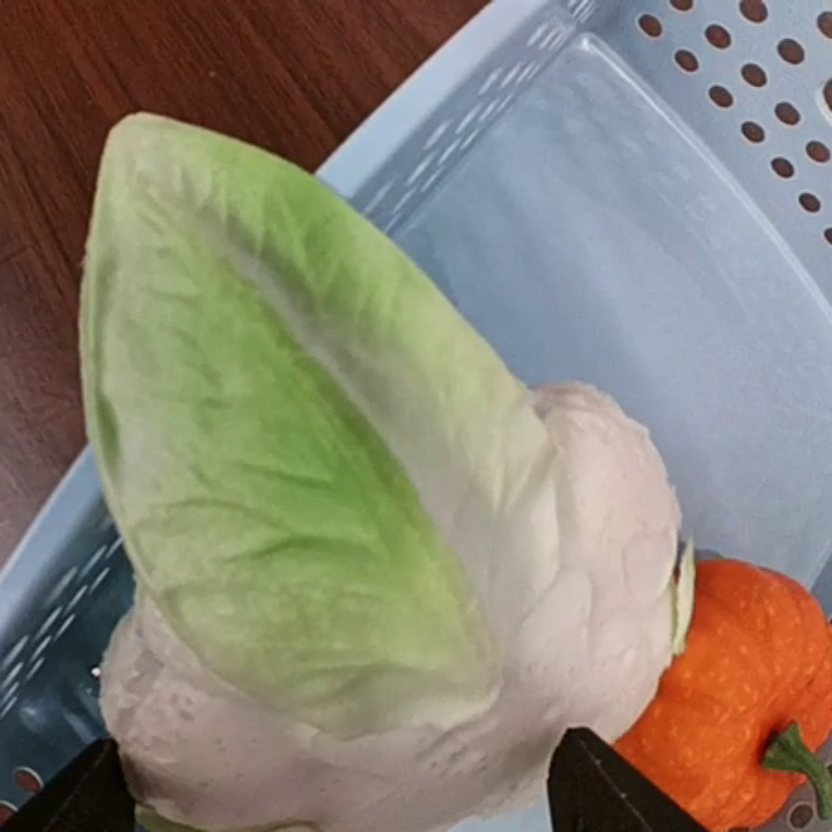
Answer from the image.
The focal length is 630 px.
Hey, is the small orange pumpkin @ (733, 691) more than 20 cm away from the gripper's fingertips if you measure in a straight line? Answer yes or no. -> no
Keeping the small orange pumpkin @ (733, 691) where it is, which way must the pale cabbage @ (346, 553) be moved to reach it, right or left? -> right
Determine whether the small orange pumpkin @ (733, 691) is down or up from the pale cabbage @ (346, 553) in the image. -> down
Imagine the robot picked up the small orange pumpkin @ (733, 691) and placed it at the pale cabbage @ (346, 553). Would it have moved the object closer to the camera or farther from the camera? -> closer
